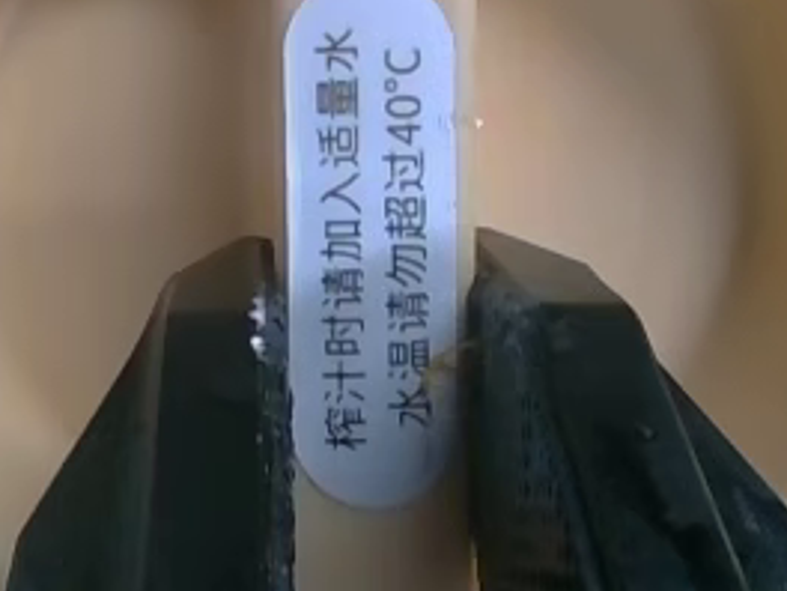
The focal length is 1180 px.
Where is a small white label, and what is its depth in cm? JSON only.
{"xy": [368, 43], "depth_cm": 9.3}
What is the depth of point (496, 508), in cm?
8.6
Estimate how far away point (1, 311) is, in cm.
11.3
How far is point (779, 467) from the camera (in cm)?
10.4
